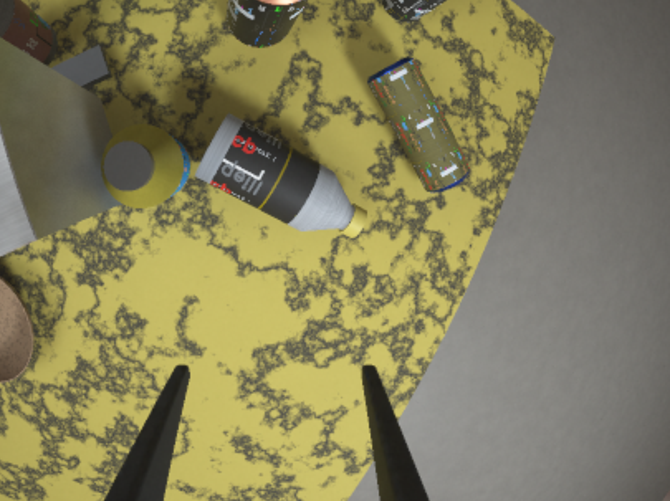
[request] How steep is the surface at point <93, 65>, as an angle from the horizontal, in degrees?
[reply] Around 1°
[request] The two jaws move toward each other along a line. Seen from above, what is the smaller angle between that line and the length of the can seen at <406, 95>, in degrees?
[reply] Around 59°
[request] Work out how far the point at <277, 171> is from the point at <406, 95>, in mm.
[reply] Around 143 mm
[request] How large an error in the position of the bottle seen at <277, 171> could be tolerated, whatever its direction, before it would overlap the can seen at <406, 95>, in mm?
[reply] Around 70 mm
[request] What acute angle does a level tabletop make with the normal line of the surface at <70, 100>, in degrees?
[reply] Around 0°
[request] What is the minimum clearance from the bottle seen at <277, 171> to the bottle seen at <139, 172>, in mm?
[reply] Around 6 mm
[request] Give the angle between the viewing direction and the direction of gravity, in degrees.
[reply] Around 20°
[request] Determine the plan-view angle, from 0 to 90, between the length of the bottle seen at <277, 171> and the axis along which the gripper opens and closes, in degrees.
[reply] Around 29°
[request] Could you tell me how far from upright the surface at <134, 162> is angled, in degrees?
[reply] Around 90°
